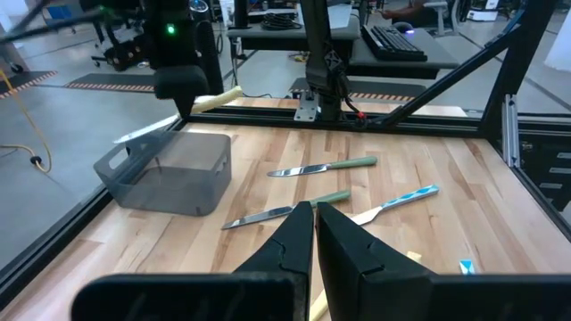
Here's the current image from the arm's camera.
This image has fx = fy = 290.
The approach depth from the fingertips to the green-handled knife at (342, 195) is about 34.4 cm.
In the photo, the green-handled knife at (342, 195) is found to the right of the gripper.
To be in line with the light-blue-handled knife at (387, 205), the fingertips should slide 15.1 cm right.
The distance between the lens and the light-blue-handled knife at (387, 205) is 47.1 cm.
